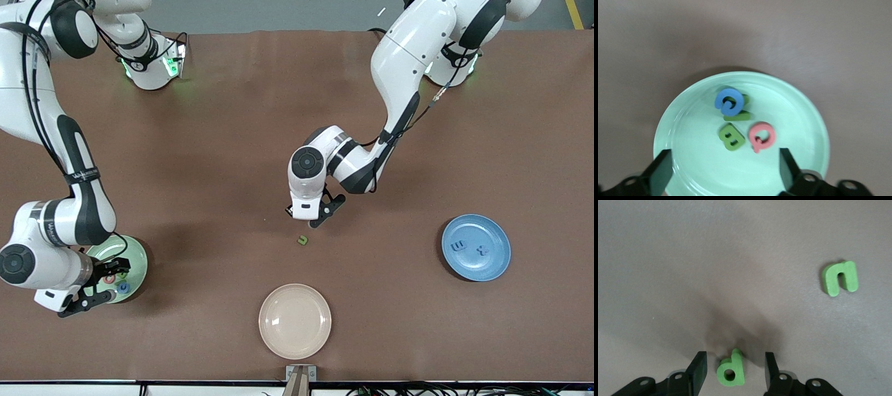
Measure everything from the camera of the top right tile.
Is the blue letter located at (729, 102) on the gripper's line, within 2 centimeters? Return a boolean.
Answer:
False
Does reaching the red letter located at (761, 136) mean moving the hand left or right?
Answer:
Right.
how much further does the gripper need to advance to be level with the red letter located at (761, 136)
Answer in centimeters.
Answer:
Approximately 6.3 centimeters.
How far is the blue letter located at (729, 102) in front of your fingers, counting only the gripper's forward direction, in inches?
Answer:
Approximately 1.8 inches.
